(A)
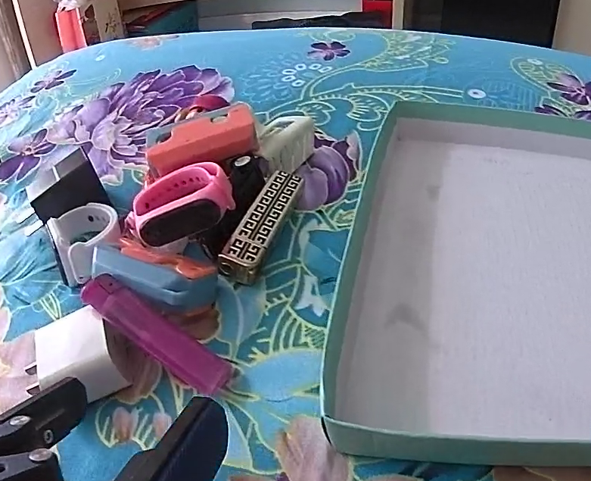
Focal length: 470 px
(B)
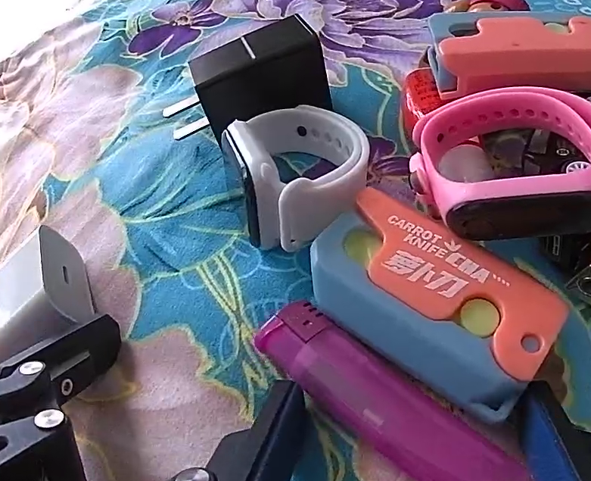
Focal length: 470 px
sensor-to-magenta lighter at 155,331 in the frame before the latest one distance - 20.2 cm
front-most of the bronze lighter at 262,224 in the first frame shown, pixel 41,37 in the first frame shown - the bronze lighter at 262,224 in the first frame shown
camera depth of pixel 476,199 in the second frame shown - 10.8 cm
